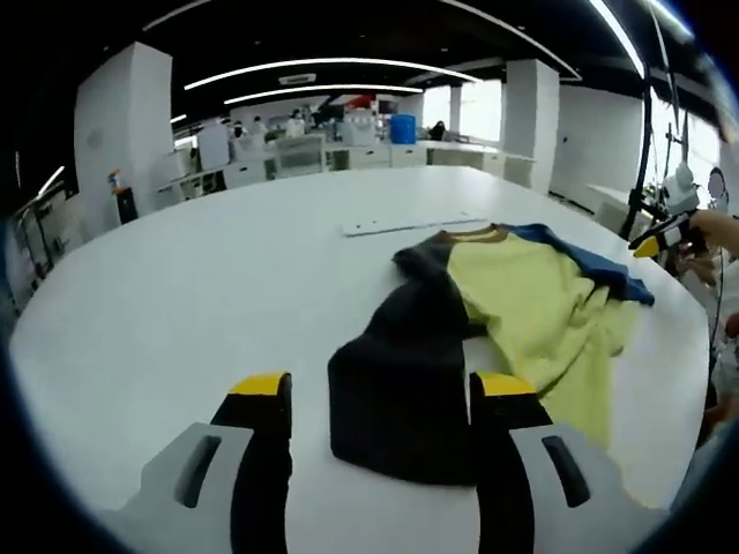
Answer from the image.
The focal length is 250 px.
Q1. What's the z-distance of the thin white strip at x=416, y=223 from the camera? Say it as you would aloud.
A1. four hundred twenty-six millimetres

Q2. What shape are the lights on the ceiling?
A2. Long, thin strips

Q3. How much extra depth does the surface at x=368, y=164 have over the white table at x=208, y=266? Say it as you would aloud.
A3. one thousand eight hundred fifty-seven millimetres

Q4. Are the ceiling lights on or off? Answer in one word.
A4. On

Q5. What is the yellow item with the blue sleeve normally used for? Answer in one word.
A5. Wearing

